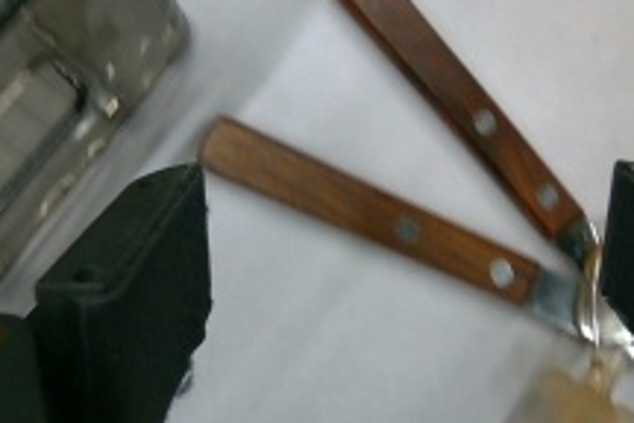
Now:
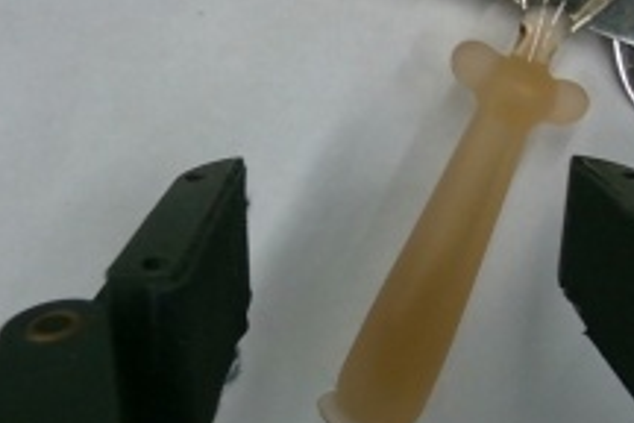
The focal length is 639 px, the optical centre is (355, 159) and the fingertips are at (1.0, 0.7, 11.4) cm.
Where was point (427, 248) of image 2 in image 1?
out of view
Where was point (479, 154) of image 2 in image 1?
out of view
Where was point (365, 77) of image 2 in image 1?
[468, 376]
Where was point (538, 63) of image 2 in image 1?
[603, 393]
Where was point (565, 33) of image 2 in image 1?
[623, 370]
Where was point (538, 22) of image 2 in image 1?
[605, 360]
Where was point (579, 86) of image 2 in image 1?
[631, 410]
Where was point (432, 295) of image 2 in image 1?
out of view
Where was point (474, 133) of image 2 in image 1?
out of view
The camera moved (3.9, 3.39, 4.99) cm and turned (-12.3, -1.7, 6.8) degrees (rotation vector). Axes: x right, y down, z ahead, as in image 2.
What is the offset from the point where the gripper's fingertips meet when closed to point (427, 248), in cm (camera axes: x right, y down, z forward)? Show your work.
In image 1: out of view, so can't triangulate
Depth ~ 12.3 cm
Right of the camera = (x - centre x) * depth / focal length = (427 - 355) * 12.3 / 639 = 1.4 cm
Down from the camera = (y - centre y) * depth / focal length = (248 - 159) * 12.3 / 639 = 1.7 cm
Offset = (right, down, depth) - fingertips = (1.4, 1.7, 12.3) - (1.0, 0.7, 11.4) = (0.4, 1.0, 0.9) cm
Between the fingers? maybe
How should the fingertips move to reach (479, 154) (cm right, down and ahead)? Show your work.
In image 1: out of view, so can't triangulate
Depth ~ 12.2 cm
Right of the camera = (x - centre x) * depth / focal length = (479 - 355) * 12.2 / 639 = 2.4 cm
Down from the camera = (y - centre y) * depth / focal length = (154 - 159) * 12.2 / 639 = -0.1 cm
Offset = (right, down, depth) - fingertips = (2.4, -0.1, 12.2) - (1.0, 0.7, 11.4) = (1.4, -0.8, 0.8) cm
Between the fingers? maybe
